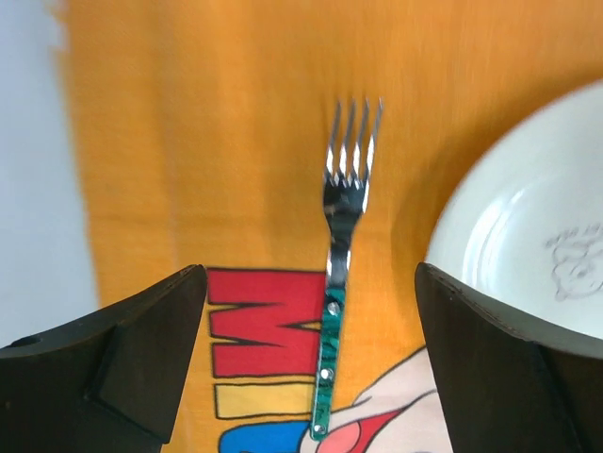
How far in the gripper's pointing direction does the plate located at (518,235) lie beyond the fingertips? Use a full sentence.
The forward offset of the plate located at (518,235) from the gripper's fingertips along the approach axis is 4.4 cm.
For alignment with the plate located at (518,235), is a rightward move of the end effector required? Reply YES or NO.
YES
